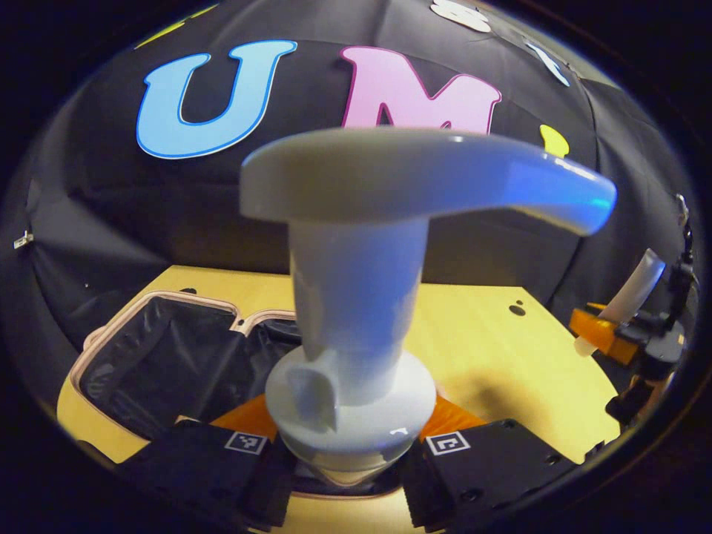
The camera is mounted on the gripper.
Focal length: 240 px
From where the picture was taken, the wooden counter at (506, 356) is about forty-three centimetres away.
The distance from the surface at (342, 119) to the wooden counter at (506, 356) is sixty-five centimetres.
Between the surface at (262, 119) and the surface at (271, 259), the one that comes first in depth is the surface at (262, 119).
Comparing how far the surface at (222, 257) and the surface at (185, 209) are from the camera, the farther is the surface at (222, 257).
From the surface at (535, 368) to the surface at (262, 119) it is eighty-one centimetres.
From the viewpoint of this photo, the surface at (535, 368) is thirty-eight centimetres away.
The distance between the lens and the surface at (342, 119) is thirty-six centimetres.
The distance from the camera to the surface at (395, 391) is seven centimetres.
